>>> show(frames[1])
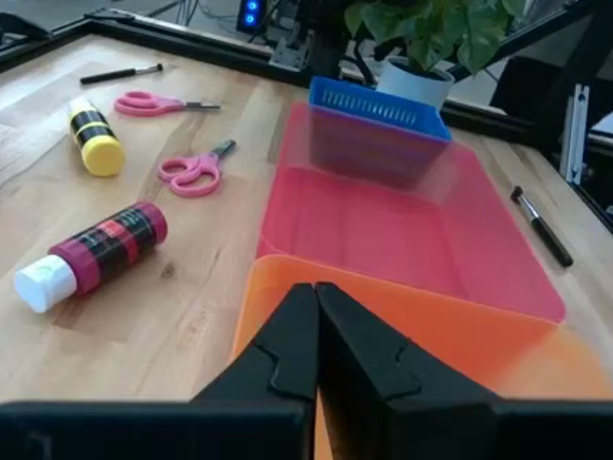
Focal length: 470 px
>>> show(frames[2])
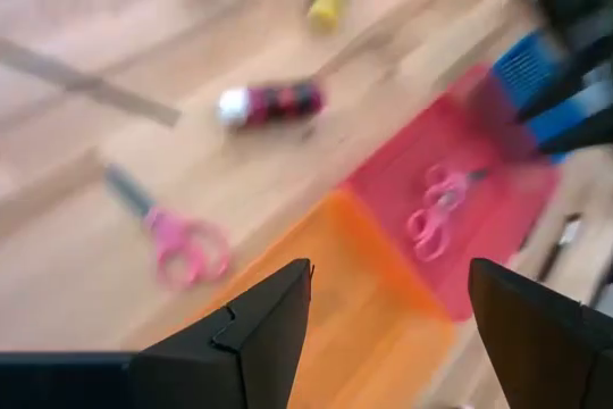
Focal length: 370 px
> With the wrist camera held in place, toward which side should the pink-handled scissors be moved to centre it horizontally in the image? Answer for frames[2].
Left.
